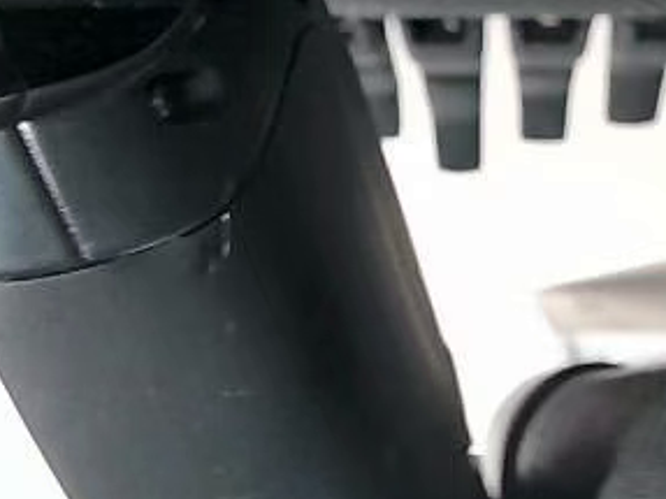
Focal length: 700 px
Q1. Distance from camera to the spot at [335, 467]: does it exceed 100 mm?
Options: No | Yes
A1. No

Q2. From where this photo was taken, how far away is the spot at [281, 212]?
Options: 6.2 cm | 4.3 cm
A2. 6.2 cm

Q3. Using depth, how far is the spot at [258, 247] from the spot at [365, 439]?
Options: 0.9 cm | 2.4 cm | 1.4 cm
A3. 2.4 cm

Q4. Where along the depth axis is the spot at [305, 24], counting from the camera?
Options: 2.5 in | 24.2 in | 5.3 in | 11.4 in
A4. 2.5 in

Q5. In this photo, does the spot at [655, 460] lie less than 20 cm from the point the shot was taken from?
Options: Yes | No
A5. Yes

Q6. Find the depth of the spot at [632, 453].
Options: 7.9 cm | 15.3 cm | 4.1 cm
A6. 7.9 cm

